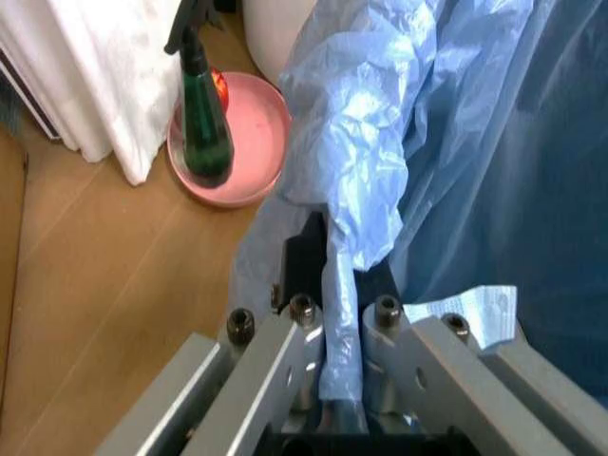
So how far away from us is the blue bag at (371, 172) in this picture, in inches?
4.5

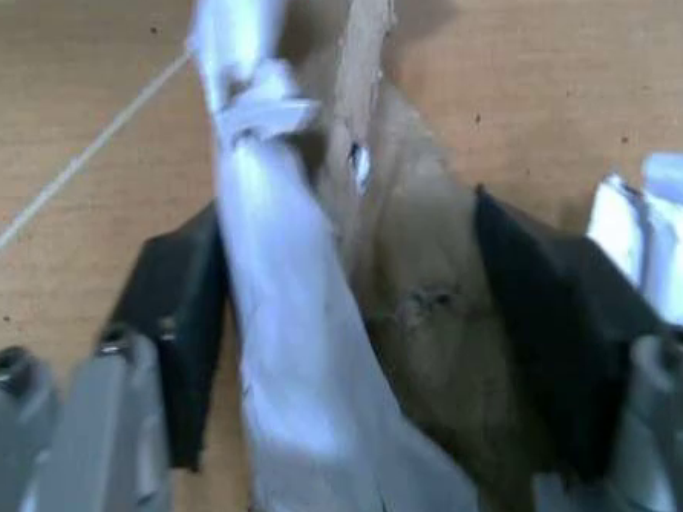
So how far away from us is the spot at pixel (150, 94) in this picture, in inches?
6.4

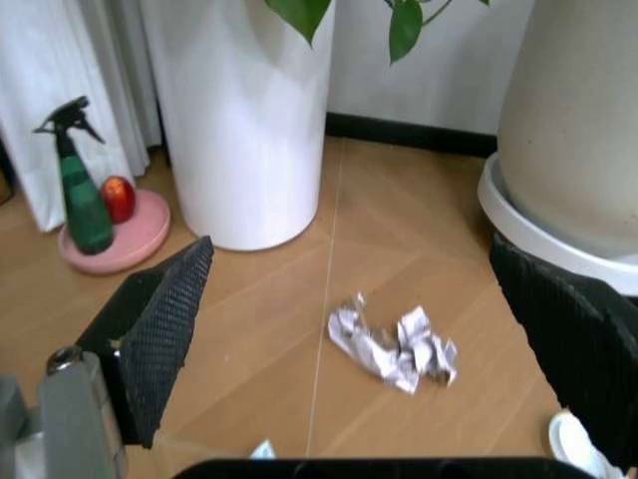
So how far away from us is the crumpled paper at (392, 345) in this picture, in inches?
22.4

